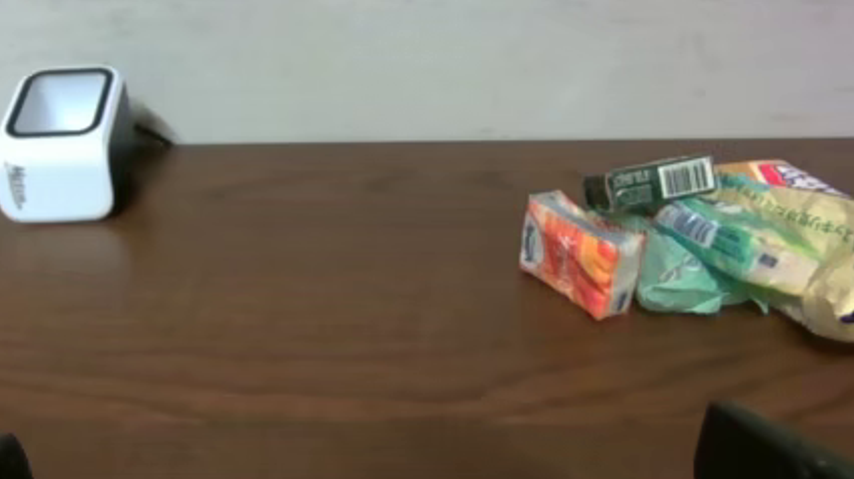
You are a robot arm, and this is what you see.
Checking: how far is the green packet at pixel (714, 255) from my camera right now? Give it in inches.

The depth is 14.0 inches.

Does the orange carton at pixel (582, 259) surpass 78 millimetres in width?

No.

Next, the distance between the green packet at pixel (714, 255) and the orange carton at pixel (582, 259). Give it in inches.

That's roughly 2.8 inches.

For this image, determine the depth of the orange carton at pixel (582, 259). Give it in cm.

About 36.8 centimetres.

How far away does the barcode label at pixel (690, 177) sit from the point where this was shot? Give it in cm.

Roughly 38.4 centimetres from the viewpoint.

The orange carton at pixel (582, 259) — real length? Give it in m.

Somewhere around 0.072 metres.

